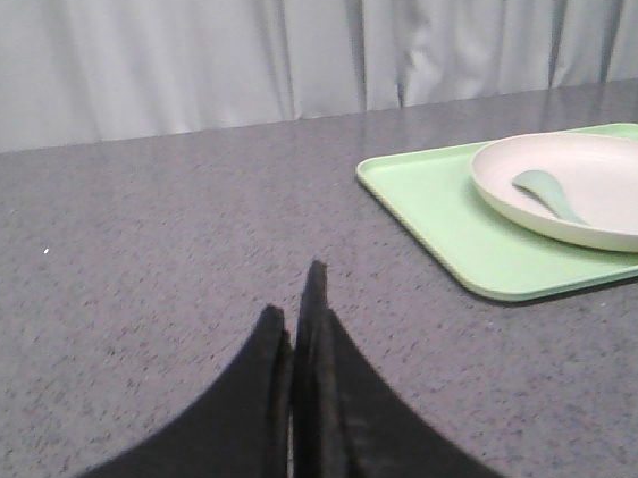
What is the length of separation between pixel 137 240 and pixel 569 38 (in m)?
0.730

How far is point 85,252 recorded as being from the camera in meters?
0.474

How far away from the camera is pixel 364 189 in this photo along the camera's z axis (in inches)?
22.50

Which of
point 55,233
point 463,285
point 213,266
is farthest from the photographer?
point 55,233

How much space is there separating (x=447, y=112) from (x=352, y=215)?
1.138ft

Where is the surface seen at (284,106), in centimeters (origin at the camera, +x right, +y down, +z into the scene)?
(-4.9, -18.8, 78.2)

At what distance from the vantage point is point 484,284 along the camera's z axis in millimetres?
417

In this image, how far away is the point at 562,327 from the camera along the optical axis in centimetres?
37.6

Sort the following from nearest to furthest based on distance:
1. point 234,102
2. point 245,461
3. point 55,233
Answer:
point 245,461, point 55,233, point 234,102

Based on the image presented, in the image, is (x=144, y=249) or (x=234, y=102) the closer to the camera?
(x=144, y=249)

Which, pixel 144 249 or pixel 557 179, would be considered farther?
pixel 557 179

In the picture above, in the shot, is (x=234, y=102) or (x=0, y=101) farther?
(x=234, y=102)

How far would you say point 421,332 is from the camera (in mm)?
375

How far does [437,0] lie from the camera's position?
2.527ft

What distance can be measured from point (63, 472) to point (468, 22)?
76.2 centimetres

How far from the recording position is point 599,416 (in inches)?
12.19

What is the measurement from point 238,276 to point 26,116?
0.427 m

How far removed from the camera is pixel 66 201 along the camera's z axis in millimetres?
565

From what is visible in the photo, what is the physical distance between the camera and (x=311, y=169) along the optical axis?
2.040 feet

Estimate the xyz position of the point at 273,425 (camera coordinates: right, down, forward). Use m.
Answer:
(-0.007, 0.027, 0.080)

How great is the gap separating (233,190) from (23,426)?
32.0 cm

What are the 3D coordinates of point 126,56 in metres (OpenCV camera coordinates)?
(-0.241, -0.229, 0.687)

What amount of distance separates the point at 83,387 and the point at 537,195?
41.1 cm
